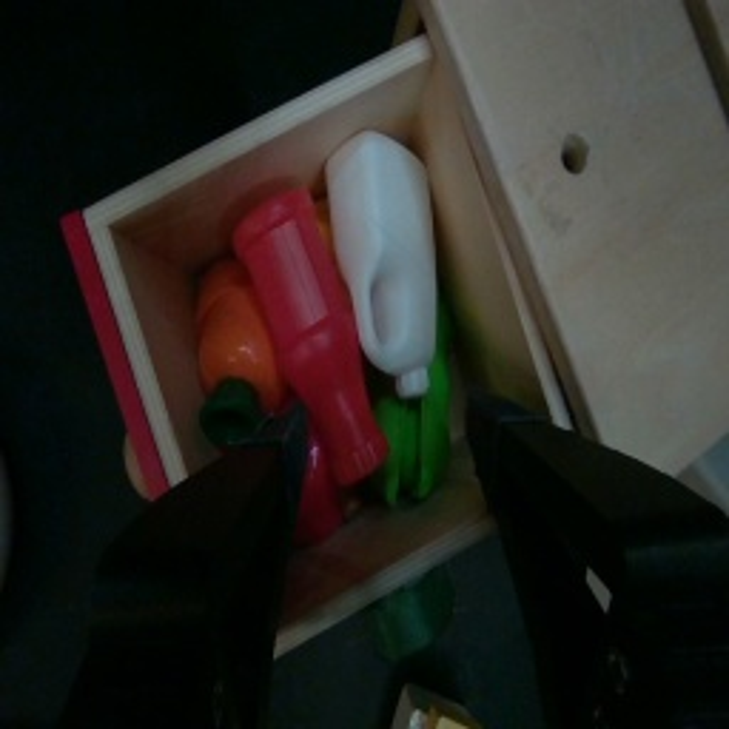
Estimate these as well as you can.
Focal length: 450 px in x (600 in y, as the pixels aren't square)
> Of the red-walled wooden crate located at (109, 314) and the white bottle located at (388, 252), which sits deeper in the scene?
The white bottle.
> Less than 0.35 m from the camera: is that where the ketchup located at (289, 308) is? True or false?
True.
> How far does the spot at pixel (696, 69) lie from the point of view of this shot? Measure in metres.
Approximately 0.136 m.
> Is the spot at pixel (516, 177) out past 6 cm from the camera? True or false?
True.
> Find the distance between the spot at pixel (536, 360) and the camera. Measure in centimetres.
Approximately 13.8 cm.
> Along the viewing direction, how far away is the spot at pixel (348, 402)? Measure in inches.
Approximately 5.9 in.
